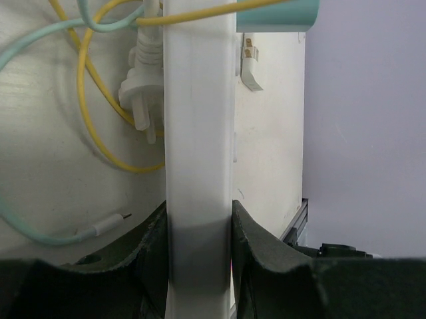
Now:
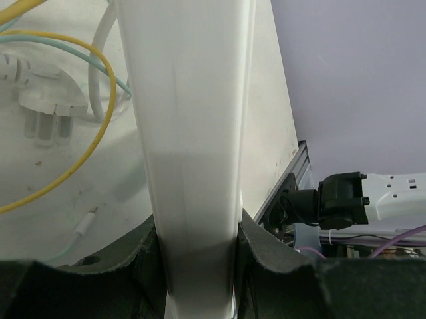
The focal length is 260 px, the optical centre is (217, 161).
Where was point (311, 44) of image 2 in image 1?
[331, 113]
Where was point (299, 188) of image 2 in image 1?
[299, 244]
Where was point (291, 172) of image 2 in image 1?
[294, 227]
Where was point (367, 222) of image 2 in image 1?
hidden
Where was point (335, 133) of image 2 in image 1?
[337, 198]
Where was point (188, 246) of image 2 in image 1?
moved
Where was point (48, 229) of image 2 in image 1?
hidden
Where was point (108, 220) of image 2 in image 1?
hidden
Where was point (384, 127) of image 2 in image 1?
[384, 204]
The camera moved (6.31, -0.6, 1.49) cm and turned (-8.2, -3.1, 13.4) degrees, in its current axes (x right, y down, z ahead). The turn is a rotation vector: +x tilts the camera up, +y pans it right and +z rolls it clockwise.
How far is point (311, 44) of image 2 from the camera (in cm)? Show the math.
In image 1: (331, 113)
Lens distortion: small
Corrected for the turn = (331, 113) rotated by (8.2, 3.1, -13.4) degrees = (334, 43)
Disparity in x = 334 - 311 = 23 px
Pixels from centre = 334 - 217 = 117 px
Depth = (focal length * move right - pixels from centre * move ahead) / disparity = (260 * 6.31 - 117 * 1.49) / 23 = (1640.6 - 174.33) / 23 = 1466.27 / 23 = 63.8 cm
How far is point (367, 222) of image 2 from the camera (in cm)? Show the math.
In image 1: hidden, so can't triangulate
Depth: about 41.3 cm
